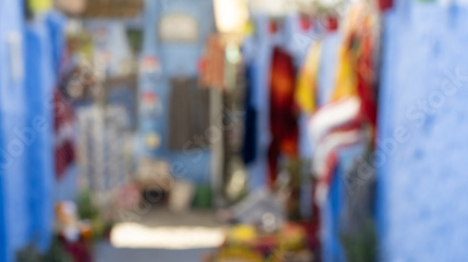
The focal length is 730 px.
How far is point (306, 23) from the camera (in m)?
9.668
